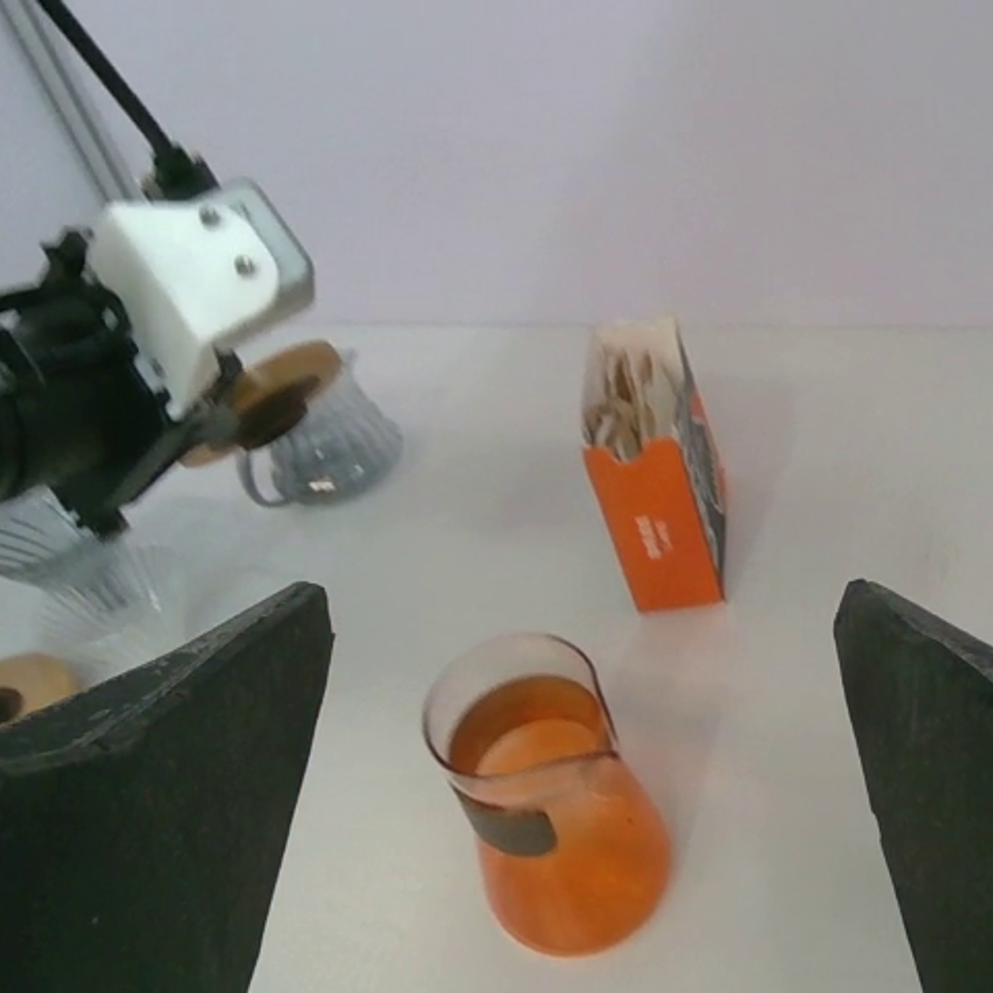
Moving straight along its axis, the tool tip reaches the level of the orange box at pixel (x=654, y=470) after 23 cm.
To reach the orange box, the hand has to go right.
